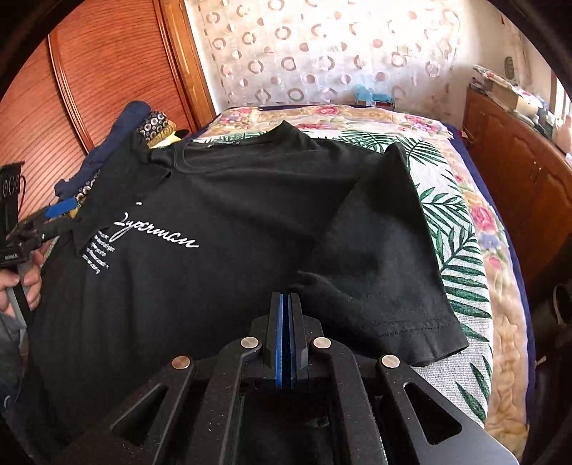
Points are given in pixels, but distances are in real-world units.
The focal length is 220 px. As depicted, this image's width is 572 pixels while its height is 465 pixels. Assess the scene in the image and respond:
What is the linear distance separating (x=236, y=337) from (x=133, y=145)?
390 mm

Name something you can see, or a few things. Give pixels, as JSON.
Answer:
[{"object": "wooden wardrobe", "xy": [107, 72]}]

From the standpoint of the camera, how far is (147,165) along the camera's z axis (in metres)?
0.308

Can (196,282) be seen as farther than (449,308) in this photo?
Yes

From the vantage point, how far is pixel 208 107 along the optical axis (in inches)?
71.62

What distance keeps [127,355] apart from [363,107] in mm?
1390

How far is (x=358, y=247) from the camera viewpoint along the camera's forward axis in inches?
5.04

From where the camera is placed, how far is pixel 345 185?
0.583 ft

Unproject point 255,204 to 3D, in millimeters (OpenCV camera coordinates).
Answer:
(-25, -33, 185)

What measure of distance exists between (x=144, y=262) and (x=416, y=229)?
0.710 feet

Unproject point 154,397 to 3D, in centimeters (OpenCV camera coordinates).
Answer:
(-4.1, 4.8, 4.7)

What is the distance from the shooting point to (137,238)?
0.616 ft

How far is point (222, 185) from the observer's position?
0.215 metres

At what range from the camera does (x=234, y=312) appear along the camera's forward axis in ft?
0.418

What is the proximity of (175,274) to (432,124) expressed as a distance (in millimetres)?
1313

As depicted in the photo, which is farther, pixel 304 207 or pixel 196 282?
pixel 304 207

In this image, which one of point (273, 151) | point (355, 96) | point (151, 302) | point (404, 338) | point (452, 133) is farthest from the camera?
point (355, 96)

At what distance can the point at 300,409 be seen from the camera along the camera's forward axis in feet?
0.274
